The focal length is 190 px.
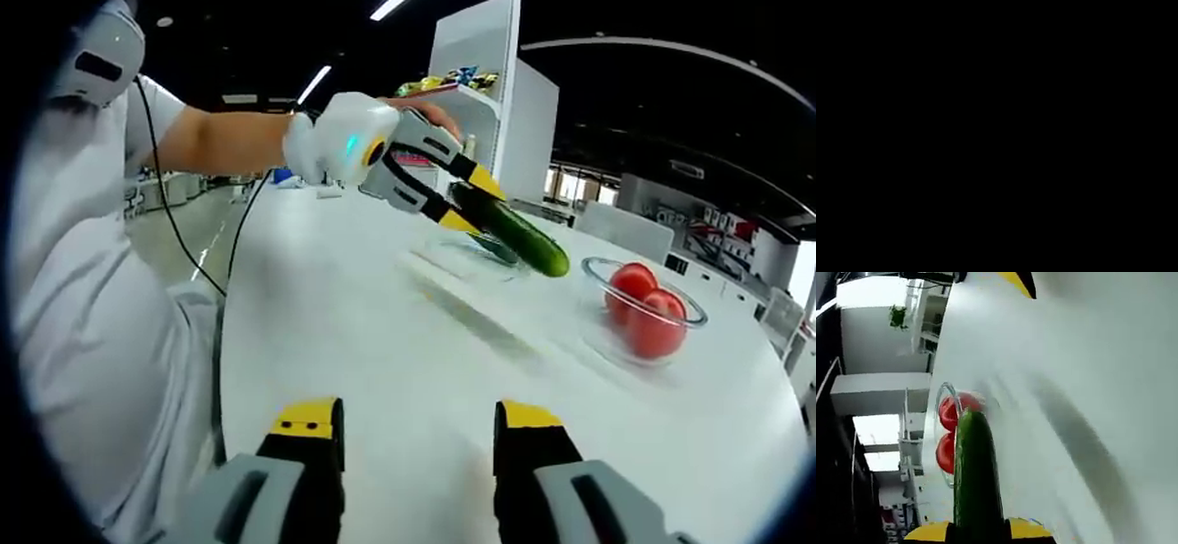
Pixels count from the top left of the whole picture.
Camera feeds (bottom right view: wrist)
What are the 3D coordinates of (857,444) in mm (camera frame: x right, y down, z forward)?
(-4593, 1084, 4873)

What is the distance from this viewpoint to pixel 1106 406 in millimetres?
127

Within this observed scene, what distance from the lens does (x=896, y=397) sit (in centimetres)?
385.6

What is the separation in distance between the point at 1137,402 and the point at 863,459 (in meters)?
7.17

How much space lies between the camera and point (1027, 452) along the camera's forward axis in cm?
21.1

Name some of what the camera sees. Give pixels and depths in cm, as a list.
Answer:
- cucumber (977, 506): 9.5 cm
- bowl (947, 434): 29.3 cm

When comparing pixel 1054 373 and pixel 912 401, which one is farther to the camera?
pixel 912 401

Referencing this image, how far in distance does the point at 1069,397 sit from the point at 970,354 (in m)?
0.25

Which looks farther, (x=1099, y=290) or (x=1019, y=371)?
(x=1019, y=371)

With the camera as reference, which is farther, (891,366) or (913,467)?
(891,366)

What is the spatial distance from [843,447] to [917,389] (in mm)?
2845

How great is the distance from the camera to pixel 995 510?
3.84 inches

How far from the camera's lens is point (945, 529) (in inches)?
3.24

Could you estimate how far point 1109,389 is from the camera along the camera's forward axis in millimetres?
124

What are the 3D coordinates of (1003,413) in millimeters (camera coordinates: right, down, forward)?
(8, 8, 255)

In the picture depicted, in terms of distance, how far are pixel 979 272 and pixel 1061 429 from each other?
347 millimetres

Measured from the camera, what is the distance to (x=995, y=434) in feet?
0.91

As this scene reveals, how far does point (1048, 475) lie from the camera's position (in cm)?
17.8
